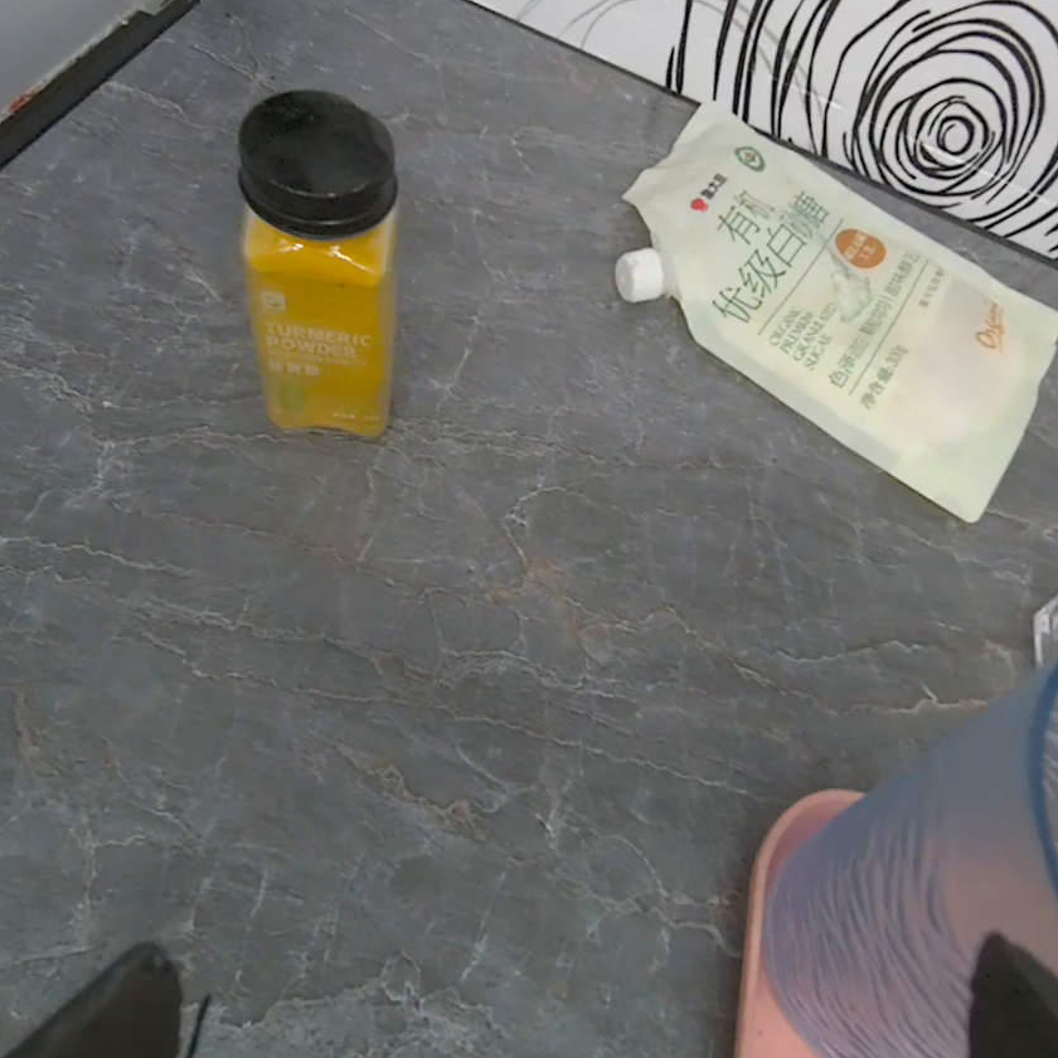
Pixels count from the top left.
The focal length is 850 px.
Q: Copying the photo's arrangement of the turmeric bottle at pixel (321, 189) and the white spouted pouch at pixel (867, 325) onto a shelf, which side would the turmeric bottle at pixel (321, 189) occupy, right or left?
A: left
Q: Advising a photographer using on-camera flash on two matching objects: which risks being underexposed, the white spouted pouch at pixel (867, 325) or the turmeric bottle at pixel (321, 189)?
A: the white spouted pouch
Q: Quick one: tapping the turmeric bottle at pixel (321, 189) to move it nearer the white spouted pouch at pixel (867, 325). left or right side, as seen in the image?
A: left
